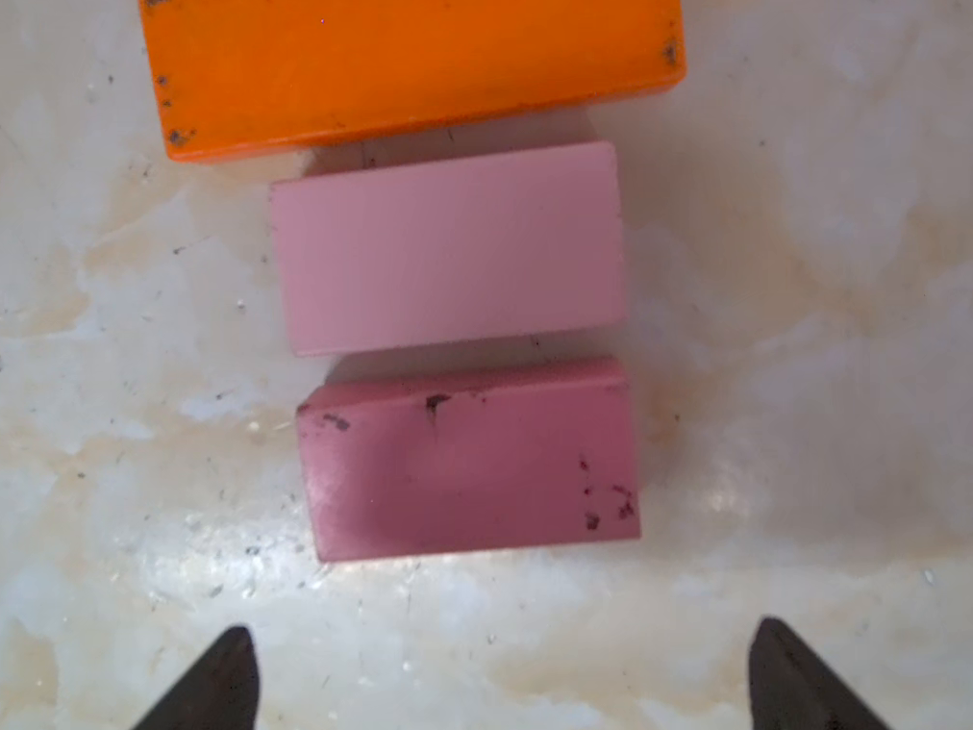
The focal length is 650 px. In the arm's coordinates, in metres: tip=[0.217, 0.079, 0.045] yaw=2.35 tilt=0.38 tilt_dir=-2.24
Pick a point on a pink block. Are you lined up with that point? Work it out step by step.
Pink block: pixel (450, 464)
Spot straight below the gripper: (500, 549)
Error right in the image: about -0.009 m
Error up in the image: about 0.022 m
Image right, in the arm's axes = (cos(yaw), sin(yaw)) = (cos(2.35), sin(2.35)) = (-0.703, 0.711)
Image up, in the arm's axes = (-sin(yaw), cos(yaw)) = (-0.711, -0.703)
Move = error right * image right + error up * image up = -0.009 * (-0.703, 0.711) + 0.022 * (-0.711, -0.703) = (-0.009, -0.022) m
Goal = tip + move = (0.217, 0.079) + (-0.009, -0.022) = (0.208, 0.057) m
Distance to move = sqrt((-0.009)^2 + (-0.022)^2) = 0.024 m
Lined up (within 0.02 m)? 0.024 >= 0.02, so no
